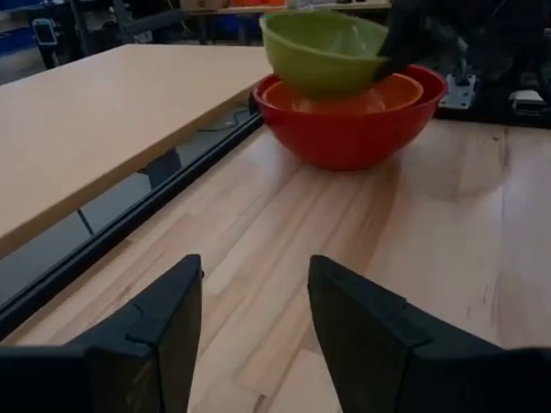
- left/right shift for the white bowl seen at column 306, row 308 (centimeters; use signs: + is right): Can't see any white bowl
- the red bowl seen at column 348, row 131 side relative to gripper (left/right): right
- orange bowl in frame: Y
